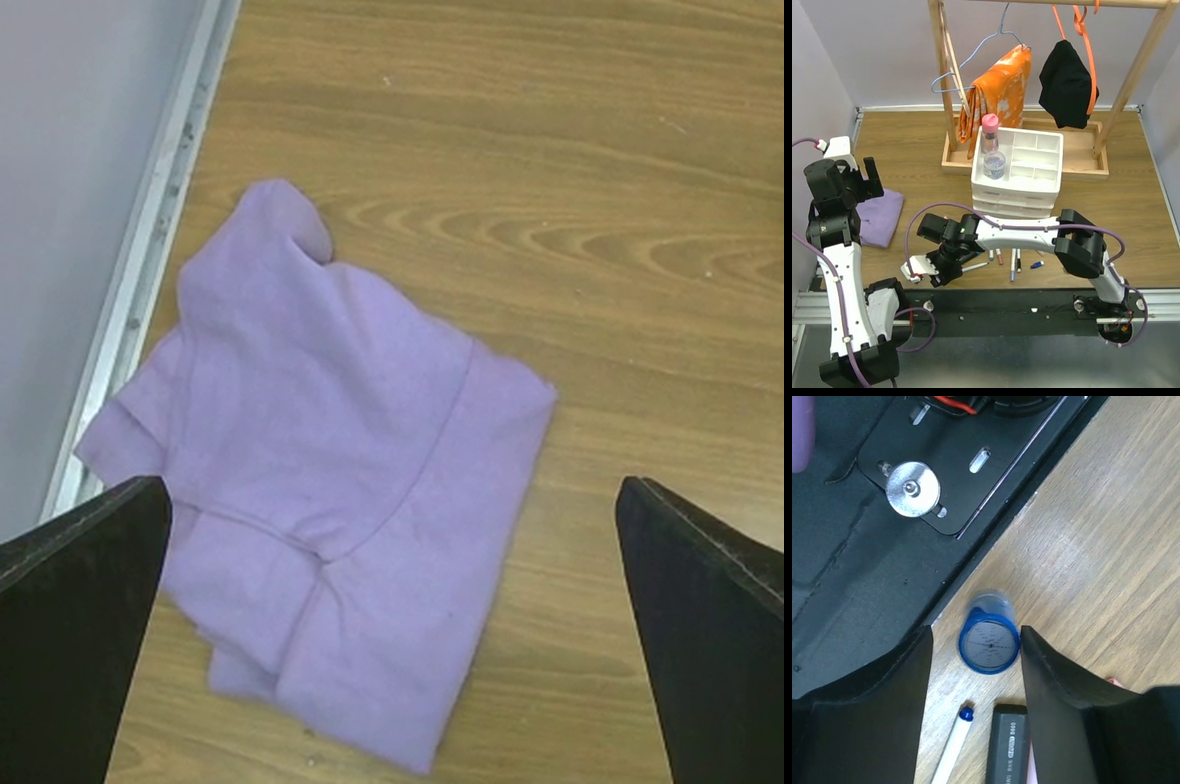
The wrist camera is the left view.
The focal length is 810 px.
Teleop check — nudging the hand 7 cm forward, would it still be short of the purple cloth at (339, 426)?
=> yes
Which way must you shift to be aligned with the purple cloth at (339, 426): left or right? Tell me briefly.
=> I'd say left.
